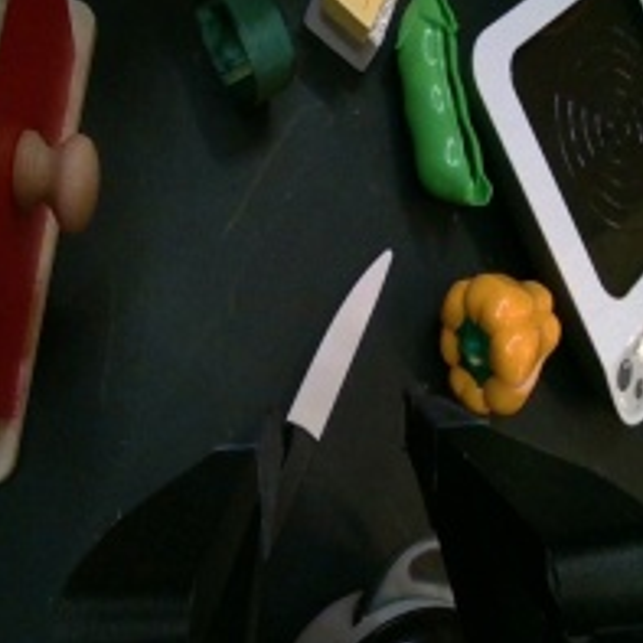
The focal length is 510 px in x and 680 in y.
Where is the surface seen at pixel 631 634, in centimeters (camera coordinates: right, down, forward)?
(4.3, 3.3, 6.9)

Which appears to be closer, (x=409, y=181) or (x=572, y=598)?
(x=572, y=598)

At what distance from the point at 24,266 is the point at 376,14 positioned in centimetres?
17.1

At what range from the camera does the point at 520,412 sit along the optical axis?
0.274 m

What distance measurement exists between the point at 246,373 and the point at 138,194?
7.5cm

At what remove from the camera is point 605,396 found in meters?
0.273

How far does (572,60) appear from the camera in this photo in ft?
0.909

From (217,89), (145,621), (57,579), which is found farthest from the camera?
(217,89)

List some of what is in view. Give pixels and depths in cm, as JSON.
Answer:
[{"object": "handle", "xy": [60, 181], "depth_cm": 15.6}]

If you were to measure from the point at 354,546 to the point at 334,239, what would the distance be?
111 mm

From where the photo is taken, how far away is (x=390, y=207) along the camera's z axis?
0.866 ft

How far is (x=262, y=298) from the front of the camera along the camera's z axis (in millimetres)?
238

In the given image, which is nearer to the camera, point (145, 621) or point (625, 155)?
point (145, 621)

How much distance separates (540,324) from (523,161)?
64 mm

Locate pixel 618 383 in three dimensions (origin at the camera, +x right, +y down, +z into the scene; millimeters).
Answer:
(159, 25, 267)

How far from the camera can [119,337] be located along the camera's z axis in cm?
21.7

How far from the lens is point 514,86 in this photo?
261mm

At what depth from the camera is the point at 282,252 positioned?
24.3 centimetres
